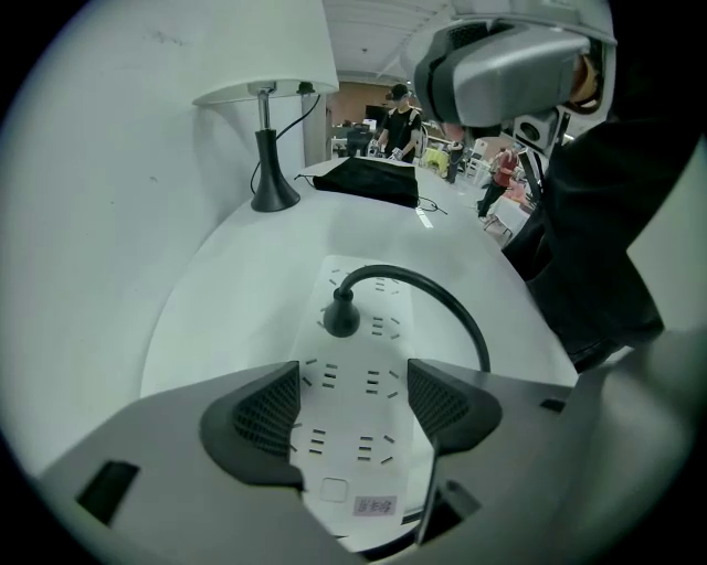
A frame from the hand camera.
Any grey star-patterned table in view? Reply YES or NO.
NO.
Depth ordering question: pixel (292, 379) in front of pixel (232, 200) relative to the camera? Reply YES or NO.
YES.
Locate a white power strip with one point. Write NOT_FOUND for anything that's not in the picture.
(357, 411)
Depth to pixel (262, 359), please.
~0.122 m.
